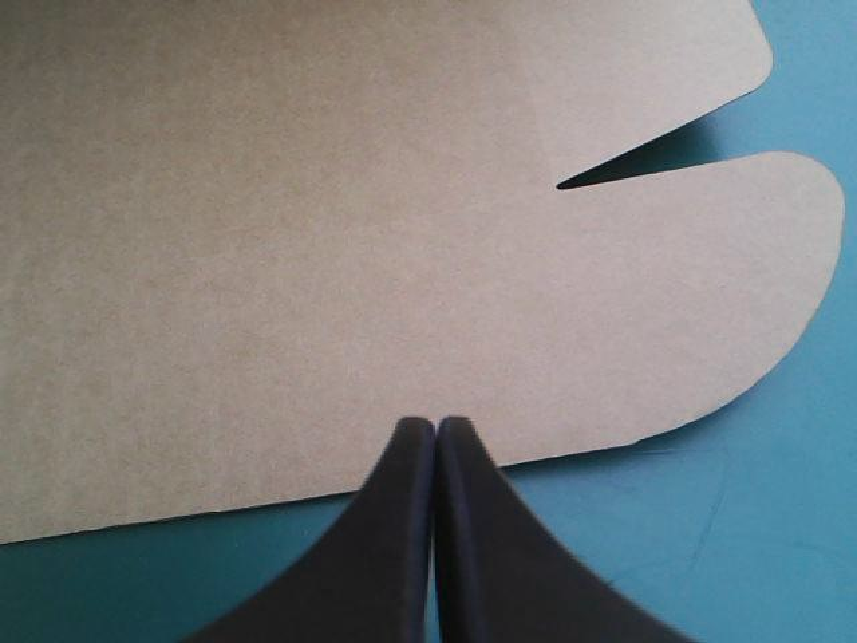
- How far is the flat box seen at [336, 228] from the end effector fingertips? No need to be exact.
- The distance from the fingertips to the flat box seen at [336, 228] is 17 cm.
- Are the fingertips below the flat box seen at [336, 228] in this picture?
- Yes.
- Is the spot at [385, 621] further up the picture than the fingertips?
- No.
